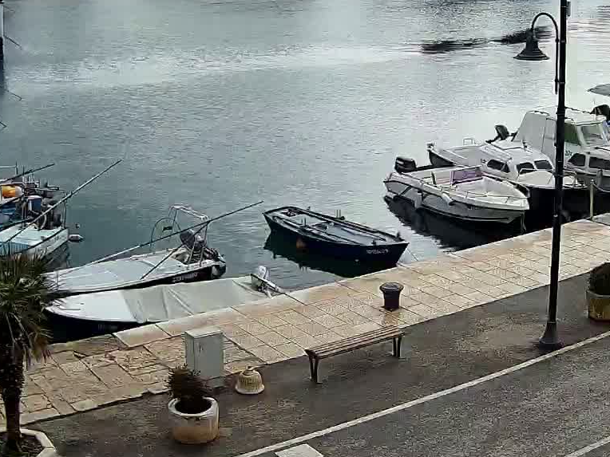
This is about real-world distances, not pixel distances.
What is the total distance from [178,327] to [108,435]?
4359 millimetres

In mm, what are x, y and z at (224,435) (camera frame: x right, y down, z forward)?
(-1081, 2805, 15973)

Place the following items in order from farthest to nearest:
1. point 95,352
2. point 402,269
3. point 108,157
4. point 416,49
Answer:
point 416,49 > point 108,157 > point 402,269 > point 95,352

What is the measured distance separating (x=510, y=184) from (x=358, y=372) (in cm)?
1735

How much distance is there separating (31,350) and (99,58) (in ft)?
193

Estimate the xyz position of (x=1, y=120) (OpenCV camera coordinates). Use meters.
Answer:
(-13.88, -5.00, 53.60)

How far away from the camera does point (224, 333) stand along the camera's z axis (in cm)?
1988

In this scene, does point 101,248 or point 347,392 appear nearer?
point 347,392

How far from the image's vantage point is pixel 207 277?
1103 inches

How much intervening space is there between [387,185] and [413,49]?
3909 cm

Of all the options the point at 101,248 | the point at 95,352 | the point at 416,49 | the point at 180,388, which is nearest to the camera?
the point at 180,388

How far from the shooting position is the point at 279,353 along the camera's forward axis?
18.9m

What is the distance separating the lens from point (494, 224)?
1326 inches

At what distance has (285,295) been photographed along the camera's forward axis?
72.2ft

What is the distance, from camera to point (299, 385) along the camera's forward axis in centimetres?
1766

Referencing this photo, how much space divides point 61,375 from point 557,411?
753cm

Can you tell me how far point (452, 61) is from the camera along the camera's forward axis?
68787 mm

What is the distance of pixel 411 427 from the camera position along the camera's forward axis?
52.9 feet

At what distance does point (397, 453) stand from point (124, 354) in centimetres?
562

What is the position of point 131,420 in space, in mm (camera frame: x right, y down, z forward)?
(-2426, 2691, 16533)

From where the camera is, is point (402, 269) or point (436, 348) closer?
point (436, 348)

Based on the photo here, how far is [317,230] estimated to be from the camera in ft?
102

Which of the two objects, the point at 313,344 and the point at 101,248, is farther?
the point at 101,248
